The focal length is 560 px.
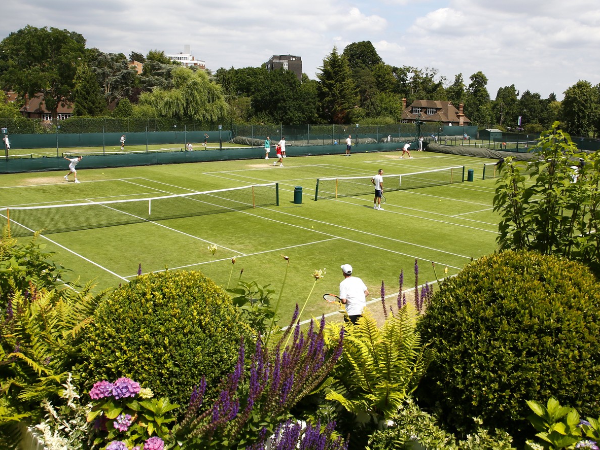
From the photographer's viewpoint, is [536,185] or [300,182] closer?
[536,185]

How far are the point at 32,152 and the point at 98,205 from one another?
29928 mm

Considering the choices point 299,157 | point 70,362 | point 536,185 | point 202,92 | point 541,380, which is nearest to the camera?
point 541,380

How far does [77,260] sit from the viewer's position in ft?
56.4

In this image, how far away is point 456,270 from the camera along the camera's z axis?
16844mm

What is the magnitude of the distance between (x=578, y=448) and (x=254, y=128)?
61709 mm

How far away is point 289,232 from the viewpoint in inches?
855

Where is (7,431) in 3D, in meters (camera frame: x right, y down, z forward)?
(-2.73, 1.93, 5.32)

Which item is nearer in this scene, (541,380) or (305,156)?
(541,380)

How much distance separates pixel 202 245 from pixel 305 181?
671 inches

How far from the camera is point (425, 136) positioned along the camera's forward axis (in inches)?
2848

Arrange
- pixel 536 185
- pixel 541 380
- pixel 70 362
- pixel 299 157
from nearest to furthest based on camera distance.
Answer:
pixel 541 380 → pixel 70 362 → pixel 536 185 → pixel 299 157

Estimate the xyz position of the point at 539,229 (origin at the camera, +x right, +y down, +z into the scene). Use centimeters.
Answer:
(299, 5, 693)

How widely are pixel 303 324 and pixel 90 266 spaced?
7318 millimetres

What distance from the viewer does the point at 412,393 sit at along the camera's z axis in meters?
5.39

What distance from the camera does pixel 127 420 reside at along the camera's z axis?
15.1 ft

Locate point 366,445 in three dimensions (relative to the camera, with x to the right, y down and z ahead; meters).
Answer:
(0.62, 2.06, 5.22)

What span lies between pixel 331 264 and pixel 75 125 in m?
51.1

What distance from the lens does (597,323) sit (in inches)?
184

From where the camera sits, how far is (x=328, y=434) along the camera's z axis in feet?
15.3

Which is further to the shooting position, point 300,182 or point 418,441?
point 300,182

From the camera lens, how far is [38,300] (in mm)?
5985

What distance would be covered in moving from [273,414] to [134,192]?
2761cm
